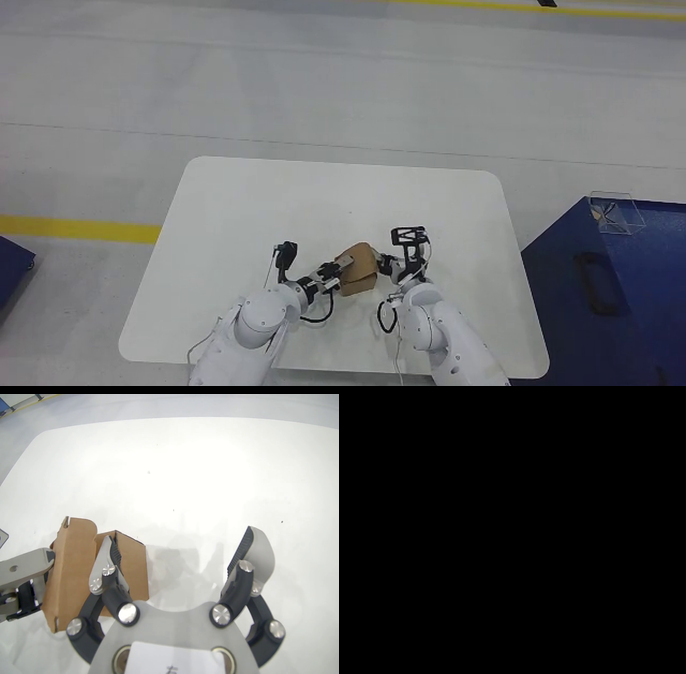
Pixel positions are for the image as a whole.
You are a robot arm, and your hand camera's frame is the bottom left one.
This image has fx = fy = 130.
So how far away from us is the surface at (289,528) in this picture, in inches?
~7.5 in
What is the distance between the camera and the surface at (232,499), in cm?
~21.9 cm
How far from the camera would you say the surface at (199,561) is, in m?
~0.192 m
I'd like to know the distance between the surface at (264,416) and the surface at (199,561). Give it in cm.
~182.2 cm
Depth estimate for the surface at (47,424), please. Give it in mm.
~1888 mm
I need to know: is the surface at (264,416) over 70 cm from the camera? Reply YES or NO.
YES
